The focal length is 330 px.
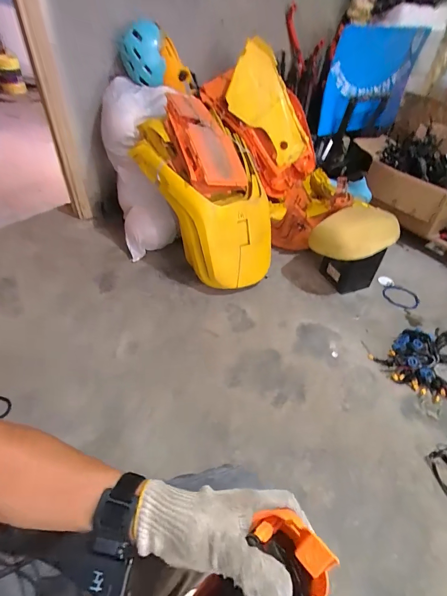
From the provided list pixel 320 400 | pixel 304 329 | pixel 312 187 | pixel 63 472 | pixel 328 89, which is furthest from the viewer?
pixel 328 89

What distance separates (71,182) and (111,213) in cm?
24.6

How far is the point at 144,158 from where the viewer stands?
126.0cm

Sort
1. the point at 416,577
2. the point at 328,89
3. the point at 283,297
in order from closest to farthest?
1. the point at 416,577
2. the point at 283,297
3. the point at 328,89

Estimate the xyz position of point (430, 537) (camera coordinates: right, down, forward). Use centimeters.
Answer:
(49.4, 57.3, 79.2)

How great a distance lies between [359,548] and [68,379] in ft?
2.911

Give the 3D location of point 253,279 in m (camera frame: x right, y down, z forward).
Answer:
(0.130, -0.079, 1.460)

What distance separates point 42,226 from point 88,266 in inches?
14.90

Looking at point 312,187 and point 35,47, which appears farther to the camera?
point 312,187

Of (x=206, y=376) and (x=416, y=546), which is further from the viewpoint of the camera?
(x=206, y=376)

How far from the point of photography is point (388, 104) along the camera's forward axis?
2.166 metres

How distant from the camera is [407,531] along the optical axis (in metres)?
0.805

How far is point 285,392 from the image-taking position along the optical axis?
1059mm

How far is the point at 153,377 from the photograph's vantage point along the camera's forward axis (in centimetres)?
108.8

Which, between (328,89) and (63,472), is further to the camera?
(328,89)

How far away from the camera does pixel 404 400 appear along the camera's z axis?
1.053 m

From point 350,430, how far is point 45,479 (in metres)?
0.892

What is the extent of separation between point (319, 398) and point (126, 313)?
75.2cm

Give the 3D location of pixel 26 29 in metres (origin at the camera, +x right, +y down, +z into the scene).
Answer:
(-0.607, -0.829, 1.022)

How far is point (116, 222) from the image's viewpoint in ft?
5.515

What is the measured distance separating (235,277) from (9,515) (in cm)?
121.7

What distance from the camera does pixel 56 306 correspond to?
1292mm

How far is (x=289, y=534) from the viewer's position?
31.8 cm
